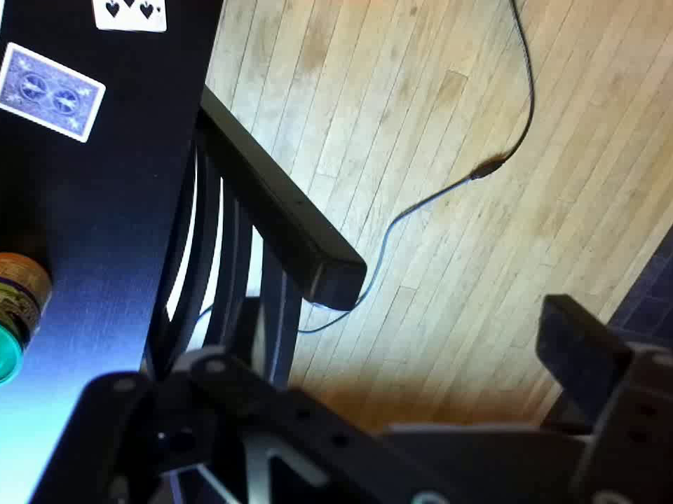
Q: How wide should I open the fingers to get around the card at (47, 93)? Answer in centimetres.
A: About 6.3 centimetres
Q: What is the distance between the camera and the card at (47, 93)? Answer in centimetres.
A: About 50.3 centimetres
